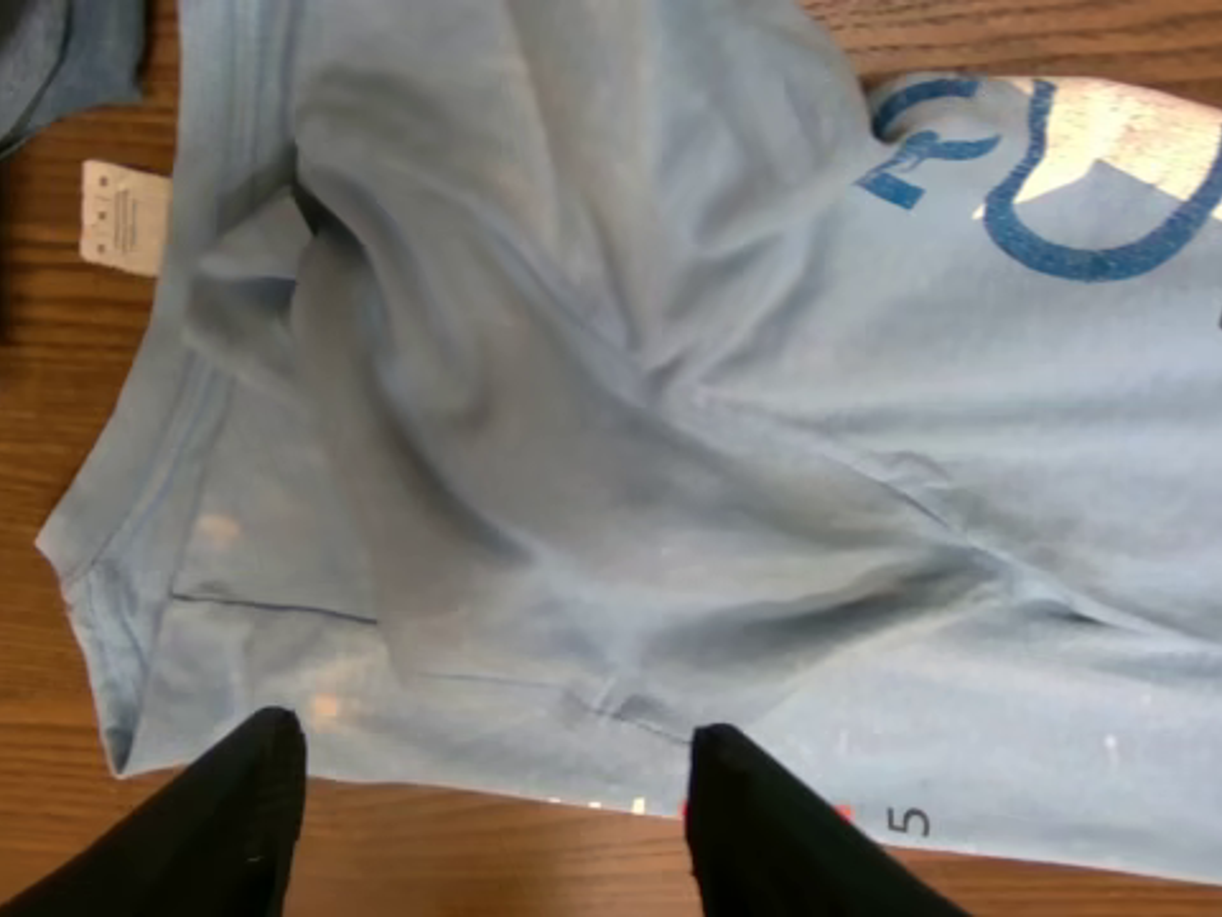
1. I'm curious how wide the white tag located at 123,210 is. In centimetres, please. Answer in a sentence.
The white tag located at 123,210 is roughly 2.3 cm across.
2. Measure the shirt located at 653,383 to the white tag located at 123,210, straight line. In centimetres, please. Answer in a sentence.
The vector from the shirt located at 653,383 to the white tag located at 123,210 has a length of 14.6 cm.
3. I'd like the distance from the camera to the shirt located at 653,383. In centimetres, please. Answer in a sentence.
Seen from the camera, the shirt located at 653,383 lies at a depth of 22.4 cm.
